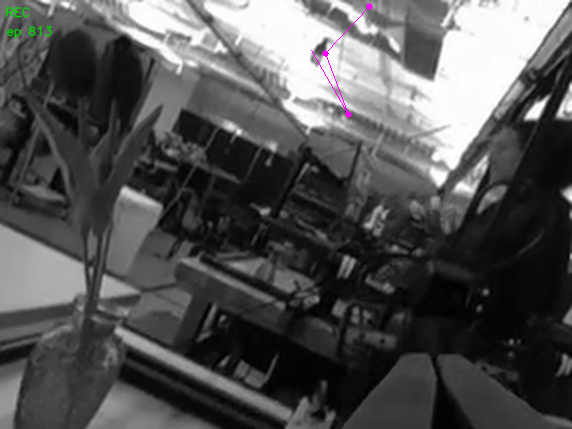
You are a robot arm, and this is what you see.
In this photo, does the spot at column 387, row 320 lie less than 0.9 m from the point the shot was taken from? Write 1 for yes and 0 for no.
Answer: 1
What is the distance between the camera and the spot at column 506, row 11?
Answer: 4.35 m
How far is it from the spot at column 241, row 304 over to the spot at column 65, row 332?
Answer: 1.23 m
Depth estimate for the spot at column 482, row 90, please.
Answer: 5.36 m
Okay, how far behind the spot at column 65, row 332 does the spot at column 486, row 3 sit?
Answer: 3.84 m
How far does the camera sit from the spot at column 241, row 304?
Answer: 1.77 m
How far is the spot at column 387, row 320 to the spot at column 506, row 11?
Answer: 4.22 m
